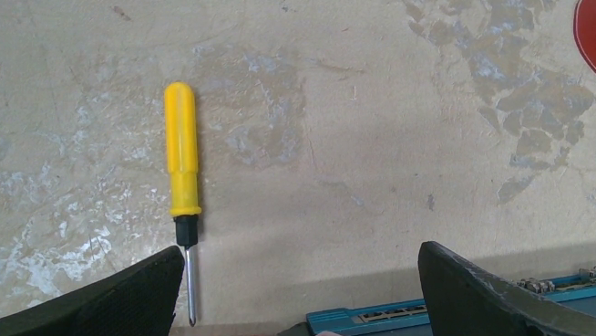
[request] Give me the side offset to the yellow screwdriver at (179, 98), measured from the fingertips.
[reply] It comes to 3.1 in to the left.
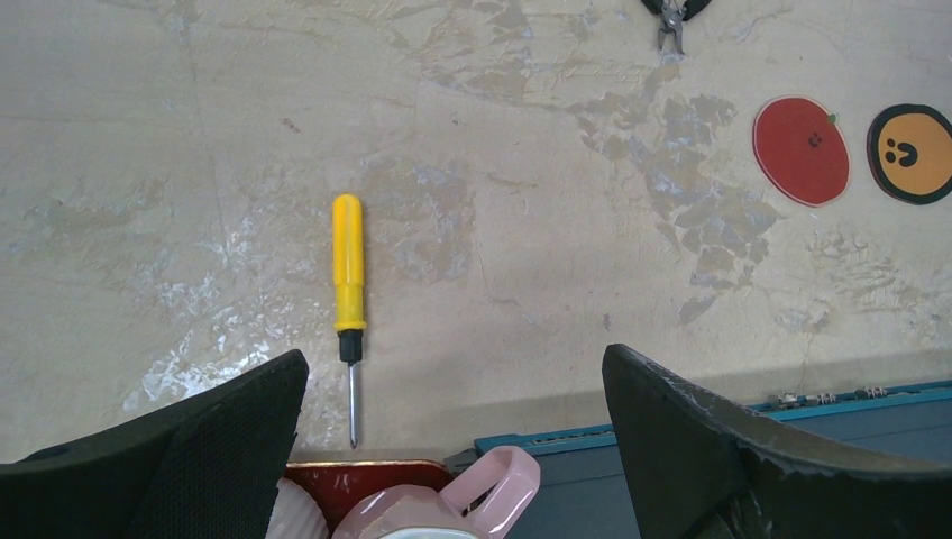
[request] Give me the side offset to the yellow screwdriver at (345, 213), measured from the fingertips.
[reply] It comes to 2.9 in to the left.
